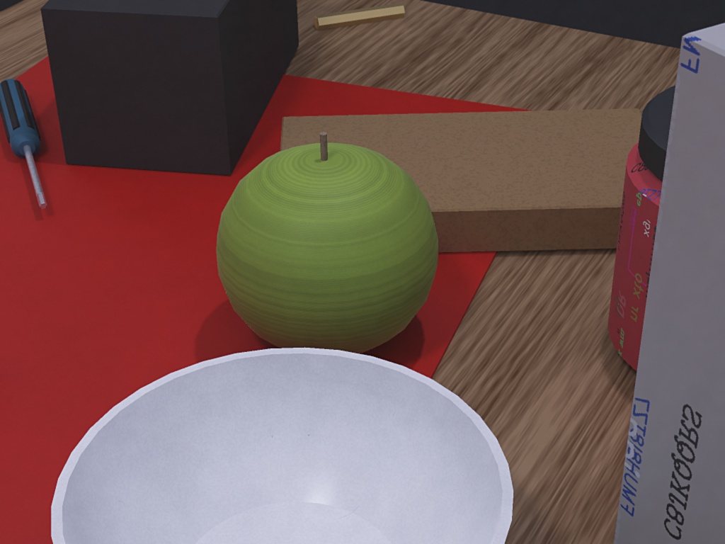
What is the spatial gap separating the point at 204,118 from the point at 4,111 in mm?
118

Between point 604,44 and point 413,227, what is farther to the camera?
point 604,44

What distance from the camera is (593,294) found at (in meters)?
0.503

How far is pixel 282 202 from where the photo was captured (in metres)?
0.427

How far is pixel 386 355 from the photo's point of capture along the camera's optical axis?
1.535 ft

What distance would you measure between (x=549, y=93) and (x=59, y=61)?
0.836 feet

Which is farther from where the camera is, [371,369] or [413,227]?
[413,227]

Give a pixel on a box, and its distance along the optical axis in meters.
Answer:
[165, 78], 0.563 meters

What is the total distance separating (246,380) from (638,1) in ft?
1.612

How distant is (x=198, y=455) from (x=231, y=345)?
0.086 metres

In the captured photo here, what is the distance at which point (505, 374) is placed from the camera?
0.461 metres

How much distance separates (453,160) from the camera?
0.550 meters

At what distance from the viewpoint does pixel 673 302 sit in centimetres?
27.7

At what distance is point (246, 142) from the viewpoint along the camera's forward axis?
61.0 centimetres

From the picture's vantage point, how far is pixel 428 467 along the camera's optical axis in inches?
15.11

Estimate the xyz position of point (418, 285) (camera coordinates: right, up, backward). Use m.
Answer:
(0.020, -0.005, -0.440)

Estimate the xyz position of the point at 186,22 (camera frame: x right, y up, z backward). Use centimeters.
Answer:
(-7.7, 10.9, -54.5)
